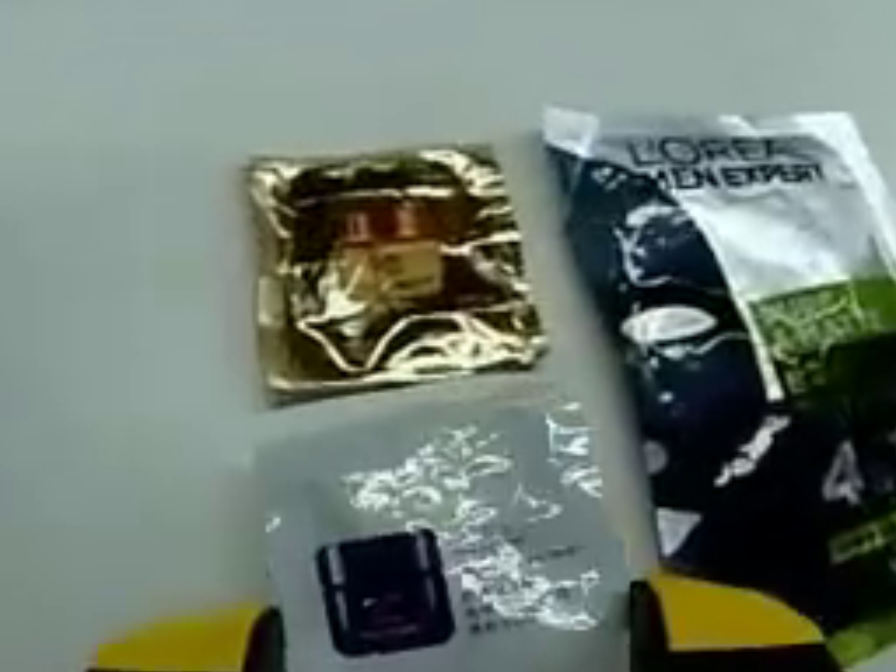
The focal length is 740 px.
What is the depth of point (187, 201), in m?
0.175
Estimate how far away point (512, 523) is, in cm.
14.6
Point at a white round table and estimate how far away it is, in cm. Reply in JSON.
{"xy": [15, 43], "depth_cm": 19.5}
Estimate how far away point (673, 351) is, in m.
0.169
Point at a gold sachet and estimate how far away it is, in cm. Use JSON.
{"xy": [393, 271], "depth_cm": 17.2}
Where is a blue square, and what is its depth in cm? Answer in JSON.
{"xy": [390, 596], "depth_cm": 13.4}
